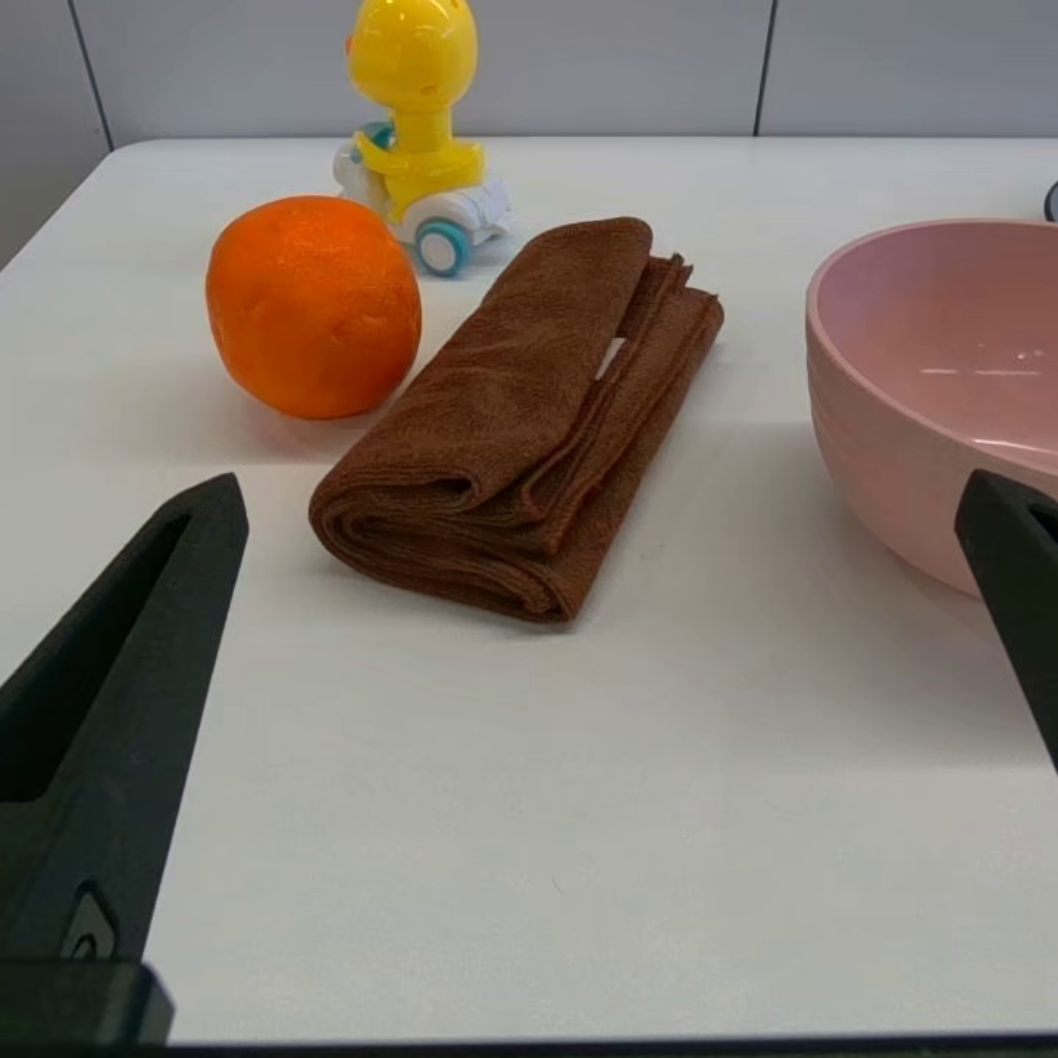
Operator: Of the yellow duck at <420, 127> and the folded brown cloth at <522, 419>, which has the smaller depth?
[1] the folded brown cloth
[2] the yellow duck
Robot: [1] the folded brown cloth
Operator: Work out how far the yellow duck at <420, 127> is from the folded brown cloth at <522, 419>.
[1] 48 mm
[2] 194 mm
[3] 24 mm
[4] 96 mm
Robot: [2] 194 mm
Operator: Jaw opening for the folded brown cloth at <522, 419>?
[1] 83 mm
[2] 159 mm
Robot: [1] 83 mm
